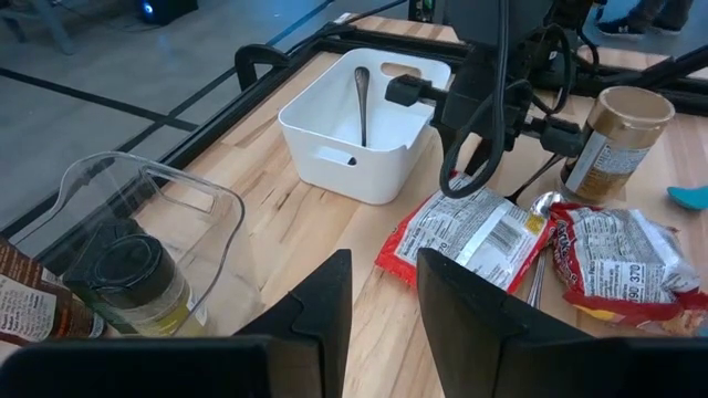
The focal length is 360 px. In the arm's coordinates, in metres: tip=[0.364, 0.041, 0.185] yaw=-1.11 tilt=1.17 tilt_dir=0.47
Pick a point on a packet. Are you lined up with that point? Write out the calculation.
Packet: at (488, 233)
Going straight down, the gripper lands: below the image
Gap right in the image ≈ 0.095 m
Gap up in the image ≈ 0.135 m
Image right, in the arm's axes = (cos(yaw), sin(yaw)) = (cos(-1.11), sin(-1.11)) = (0.445, -0.896)
Image up, in the arm's axes = (-sin(yaw), cos(yaw)) = (0.896, 0.445)
Move = gap right × image right + gap up × image up = 0.095 × (0.445, -0.896) + 0.135 × (0.896, 0.445) = (0.163, -0.025) m
Target = tip + move = (0.364, 0.041) + (0.163, -0.025) = (0.527, 0.016) m
Distance to move = √(0.163² + (-0.025)²) = 0.165 m
Lined up (within 0.02 m)? 0.165 ≥ 0.02, so no
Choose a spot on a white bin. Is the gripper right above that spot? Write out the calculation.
White bin: at (318, 117)
Going straight down, the gripper lands: below the image
Gap right in the image ≈ -0.063 m
Gap up in the image ≈ 0.329 m
Image right, in the arm's axes = (cos(yaw), sin(yaw)) = (cos(-1.11), sin(-1.11)) = (0.445, -0.896)
Image up, in the arm's axes = (-sin(yaw), cos(yaw)) = (0.896, 0.445)
Move = gap right × image right + gap up × image up = -0.063 × (0.445, -0.896) + 0.329 × (0.896, 0.445) = (0.267, 0.203) m
Target = tip + move = (0.364, 0.041) + (0.267, 0.203) = (0.631, 0.244) m
Distance to move = √(0.267² + 0.203²) = 0.335 m
Lined up (within 0.02 m)? 0.335 ≥ 0.02, so no
